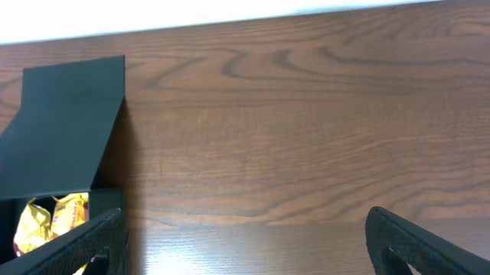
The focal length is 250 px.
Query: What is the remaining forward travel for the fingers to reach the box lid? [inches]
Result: 11.4 in.
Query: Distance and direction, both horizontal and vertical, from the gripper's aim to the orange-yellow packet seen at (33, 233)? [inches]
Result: 12.6 in left, then 8.6 in down.
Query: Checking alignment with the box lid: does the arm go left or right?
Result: Left.
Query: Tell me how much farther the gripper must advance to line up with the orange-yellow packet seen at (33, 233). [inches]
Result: 8.1 in.
